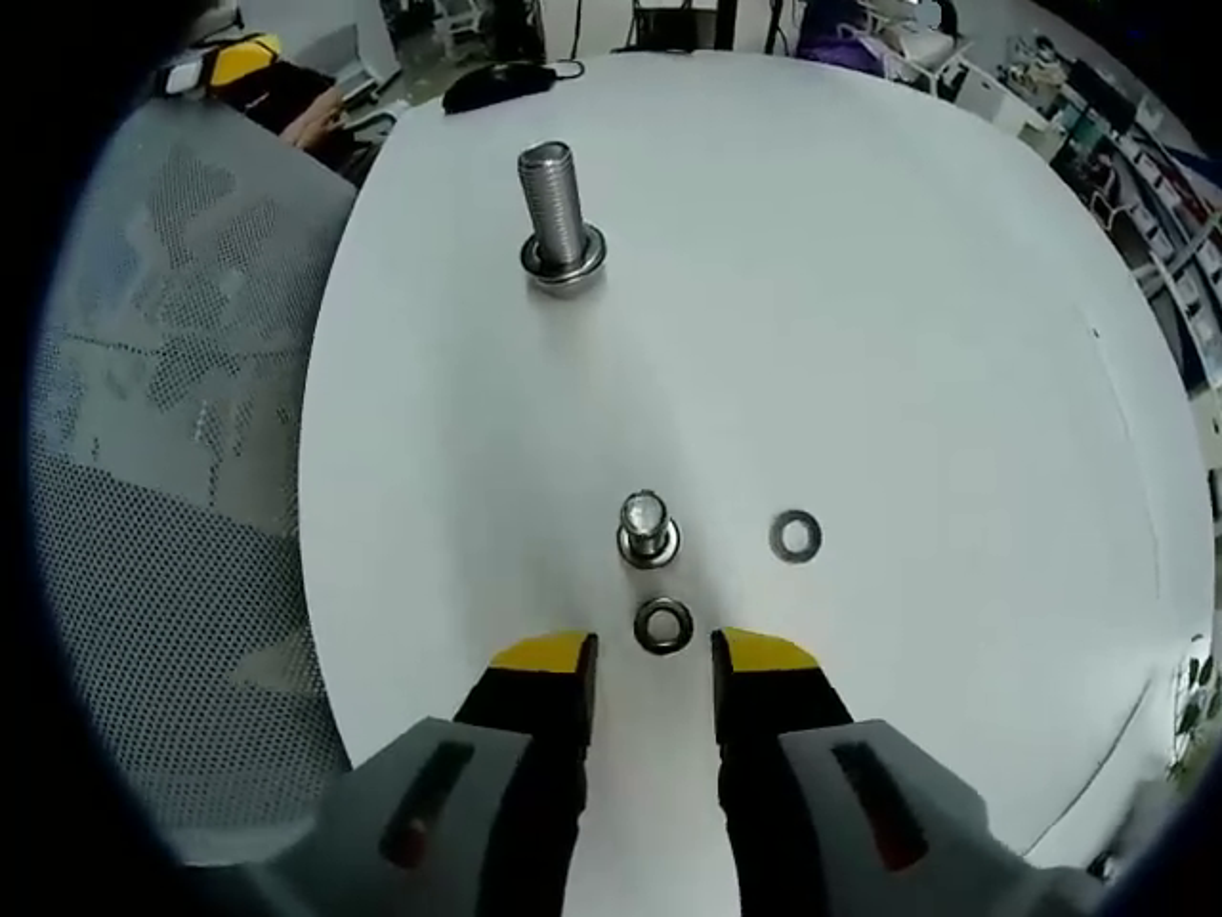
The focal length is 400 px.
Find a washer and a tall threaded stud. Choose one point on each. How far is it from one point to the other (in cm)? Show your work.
Washer: pixel (661, 625), depth: about 12.5 cm
Tall threaded stud: pixel (552, 214), depth: about 12.7 cm
Offset in the image plane: about 15.0 cm
Depth offset = 12.7 - 12.5 = 0.2 cm
Distance = sqrt(offset in the image plane^2 + depth offset^2) = sqrt(15.0^2 + 0.2^2) = 15.0 cm
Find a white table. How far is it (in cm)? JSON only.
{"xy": [917, 287], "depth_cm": 17.0}
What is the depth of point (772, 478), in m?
0.140
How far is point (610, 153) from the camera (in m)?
0.206
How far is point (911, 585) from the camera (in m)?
0.125
